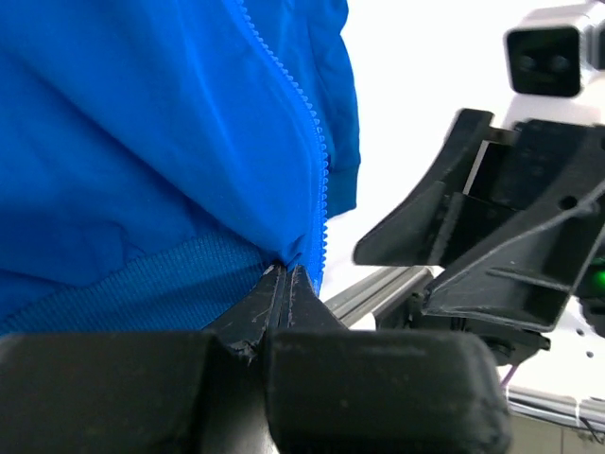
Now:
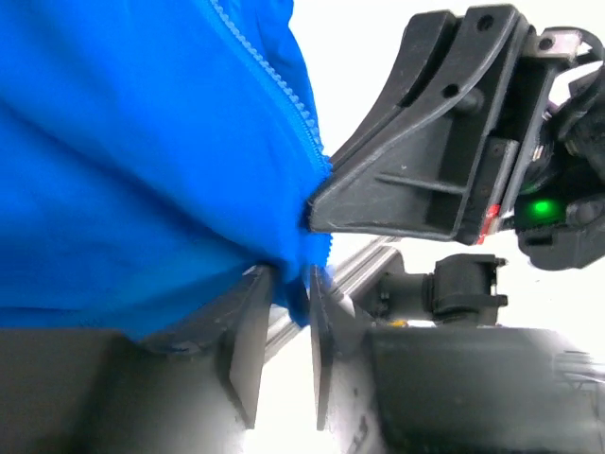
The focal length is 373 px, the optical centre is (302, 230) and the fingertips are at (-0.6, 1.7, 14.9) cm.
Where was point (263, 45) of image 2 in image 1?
[312, 53]
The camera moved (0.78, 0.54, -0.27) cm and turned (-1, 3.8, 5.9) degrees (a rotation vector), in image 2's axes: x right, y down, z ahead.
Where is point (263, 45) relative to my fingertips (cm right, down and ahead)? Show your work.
Same point in image 1: (312, 53)
Lens distortion: small
Without the rotation = (312, 53) rotated by (1, -3.8, -5.9) degrees = (268, 46)
Disparity in x = 268 − 263 = 5 px, too small to triangulate
Estimated depth ≈ 31.5 cm
Right of the camera = (x − centre x) × depth / focal length = (263 − 302) × 31.5 / 373 = -3.3 cm
Down from the camera = (y − centre y) × depth / focal length = (45 − 230) × 31.5 / 373 = -15.6 cm
Offset = (right, down, depth) − fingertips = (-3.3, -15.6, 31.5) − (-0.6, 1.7, 14.9) = (-2.7, -17.3, 16.6) cm
If I closed now, would that point be between the fingertips? no
